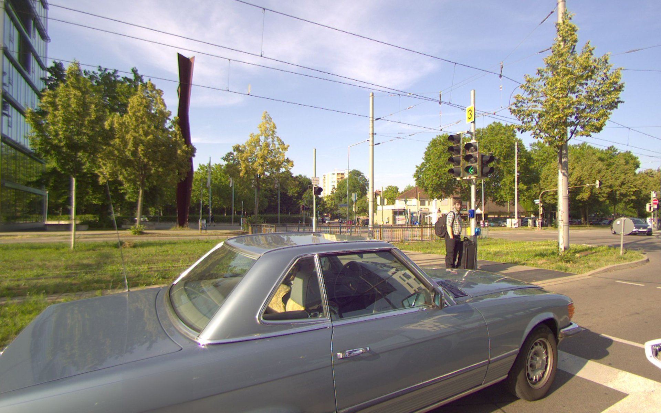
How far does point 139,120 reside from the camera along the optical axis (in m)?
25.0

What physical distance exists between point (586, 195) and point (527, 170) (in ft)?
38.7

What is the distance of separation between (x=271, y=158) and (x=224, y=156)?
4160 mm

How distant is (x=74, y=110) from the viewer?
11.8m

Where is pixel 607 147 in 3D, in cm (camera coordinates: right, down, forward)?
(5732, -1230, 7081)

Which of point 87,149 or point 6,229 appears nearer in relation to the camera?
point 87,149

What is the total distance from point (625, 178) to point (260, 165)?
67.7 metres

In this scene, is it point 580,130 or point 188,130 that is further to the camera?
point 188,130

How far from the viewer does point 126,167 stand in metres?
27.4

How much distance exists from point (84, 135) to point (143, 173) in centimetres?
1776

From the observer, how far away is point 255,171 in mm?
34034

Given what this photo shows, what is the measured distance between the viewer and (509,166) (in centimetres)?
5208

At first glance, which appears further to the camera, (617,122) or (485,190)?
(485,190)

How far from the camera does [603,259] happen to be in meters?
9.99

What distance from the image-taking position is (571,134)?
979 centimetres

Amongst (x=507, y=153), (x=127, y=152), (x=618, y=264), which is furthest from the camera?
(x=507, y=153)

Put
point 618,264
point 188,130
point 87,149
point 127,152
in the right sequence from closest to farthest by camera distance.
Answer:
point 618,264 → point 87,149 → point 127,152 → point 188,130

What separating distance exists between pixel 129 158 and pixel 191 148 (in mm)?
4721

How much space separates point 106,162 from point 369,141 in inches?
790

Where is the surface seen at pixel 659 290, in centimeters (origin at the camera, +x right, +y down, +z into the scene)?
(635, 152, 659)

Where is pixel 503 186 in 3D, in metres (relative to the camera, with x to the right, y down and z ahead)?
(25.92, -3.34, 51.47)

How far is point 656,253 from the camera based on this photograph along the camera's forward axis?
1251 centimetres

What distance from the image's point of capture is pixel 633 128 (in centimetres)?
2093
